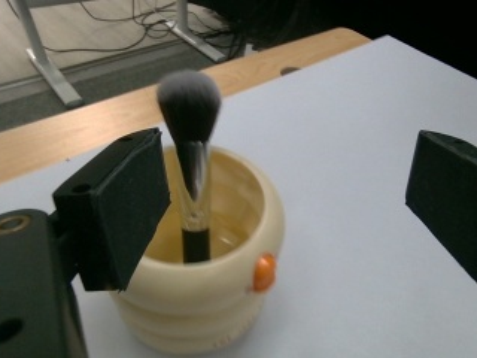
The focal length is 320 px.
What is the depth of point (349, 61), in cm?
53.3
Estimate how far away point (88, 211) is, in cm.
6.9
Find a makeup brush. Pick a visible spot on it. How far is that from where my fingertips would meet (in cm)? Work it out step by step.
Where the fingertips would meet: at (284, 165), depth ~ 10.8 cm
Makeup brush: at (190, 99), depth ~ 17.1 cm
Ahead = object depth - fingertip depth = 17.1 - 10.8 = 6.3 cm
Right of the fingertips ~ -4.7 cm
Down from the fingertips ~ -3.8 cm
Distance = sqrt(ahead**2 + right**2 + down**2) = sqrt(6.3**2 + (-4.7)**2 + (-3.8)**2) = 8.7 cm
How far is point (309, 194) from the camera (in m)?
0.321
